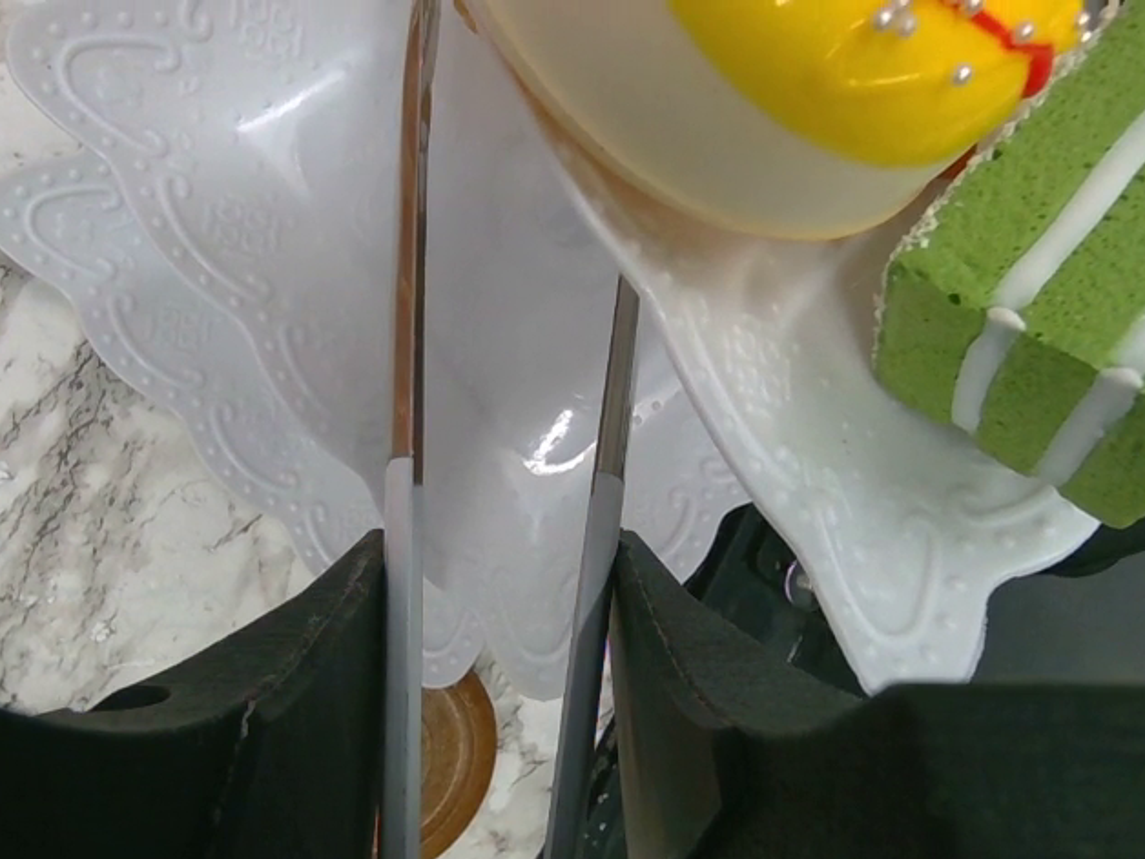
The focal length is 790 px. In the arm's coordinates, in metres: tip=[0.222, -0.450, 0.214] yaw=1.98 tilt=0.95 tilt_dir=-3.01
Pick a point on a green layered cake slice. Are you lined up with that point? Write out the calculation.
Green layered cake slice: at (1094, 320)
Going straight down, the gripper lands at: (437, 528)
Offset right in the picture: about 0.025 m
Offset up in the picture: about 0.028 m
Picture right, in the arm's axes = (cos(yaw), sin(yaw)) = (cos(1.98), sin(1.98)) = (-0.398, 0.917)
Picture up, in the arm's axes = (-sin(yaw), cos(yaw)) = (-0.917, -0.398)
Move = offset right * picture right + offset up * picture up = 0.025 * (-0.398, 0.917) + 0.028 * (-0.917, -0.398) = (-0.036, 0.012) m
Goal = tip + move = (0.222, -0.450) + (-0.036, 0.012) = (0.186, -0.438) m
Length of the move = sqrt((-0.036)^2 + 0.012^2) = 0.038 m
Lined up (within 0.02 m)? 0.038 >= 0.02, so no
